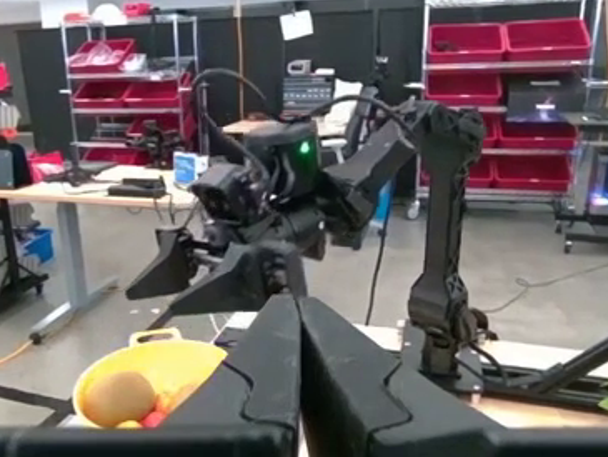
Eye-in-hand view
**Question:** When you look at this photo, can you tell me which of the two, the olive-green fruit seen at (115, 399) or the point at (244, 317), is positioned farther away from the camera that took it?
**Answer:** point at (244, 317)

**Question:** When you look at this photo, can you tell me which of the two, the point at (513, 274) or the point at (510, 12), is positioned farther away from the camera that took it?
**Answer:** point at (510, 12)

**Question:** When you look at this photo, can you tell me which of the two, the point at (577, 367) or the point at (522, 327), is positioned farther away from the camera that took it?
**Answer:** point at (522, 327)

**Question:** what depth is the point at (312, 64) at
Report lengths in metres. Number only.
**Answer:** 4.92

